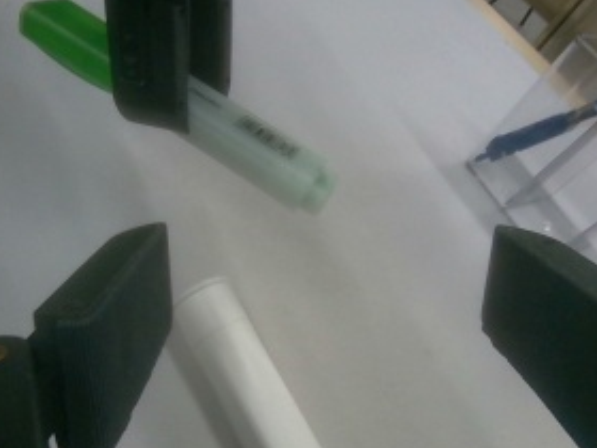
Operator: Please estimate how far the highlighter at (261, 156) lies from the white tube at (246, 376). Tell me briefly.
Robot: Roughly 7.5 centimeters in a straight line.
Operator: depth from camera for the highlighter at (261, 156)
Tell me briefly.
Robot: I'd estimate 15.3 centimeters.
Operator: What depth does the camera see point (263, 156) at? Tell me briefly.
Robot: About 15.3 centimeters from the camera.
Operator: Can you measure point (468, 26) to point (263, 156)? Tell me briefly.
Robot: Straight line: 40.0 centimeters.
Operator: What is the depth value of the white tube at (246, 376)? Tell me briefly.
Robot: 15.9 centimeters.
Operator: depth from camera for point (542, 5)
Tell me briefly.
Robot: About 152.5 centimeters.
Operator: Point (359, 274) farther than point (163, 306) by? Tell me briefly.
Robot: That's about 13.9 centimeters.
